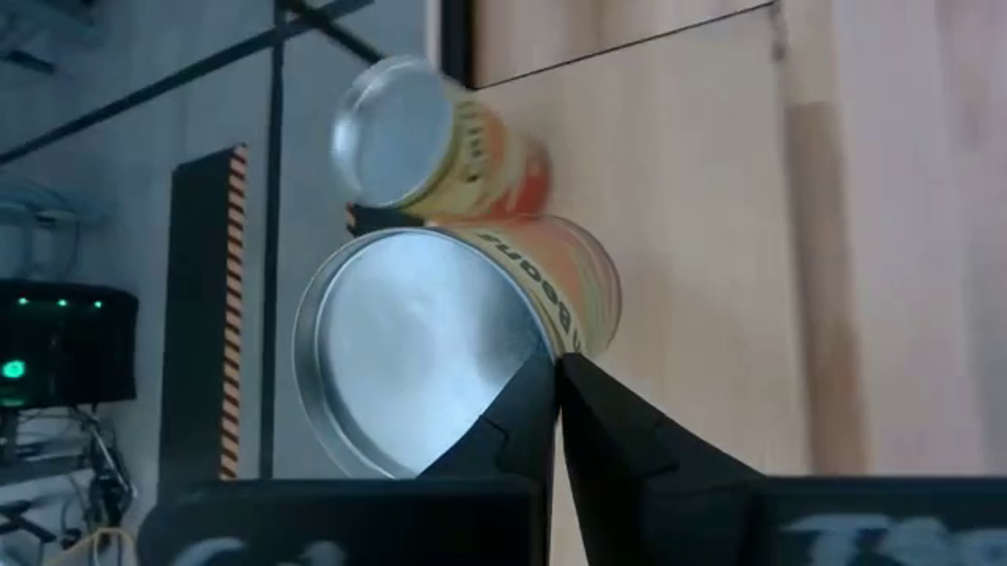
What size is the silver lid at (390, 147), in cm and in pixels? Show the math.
Real size ≈ 6.6 cm
Opposite edges: (384, 204), (400, 57)
Size in pixels = √((400 - 384)² + (204 - 57)²) = 148 px
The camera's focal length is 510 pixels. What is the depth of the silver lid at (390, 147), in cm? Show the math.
Depth = focal length · real size / size in pixels = 510 · 6.6 / 148 = 22.7 cm
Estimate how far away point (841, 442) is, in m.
0.254
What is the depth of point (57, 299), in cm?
192.5
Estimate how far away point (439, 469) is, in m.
0.060
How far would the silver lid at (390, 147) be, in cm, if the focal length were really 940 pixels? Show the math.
Depth = focal length · real size / size in pixels = 940 · 6.6 / 148 = 41.9 cm
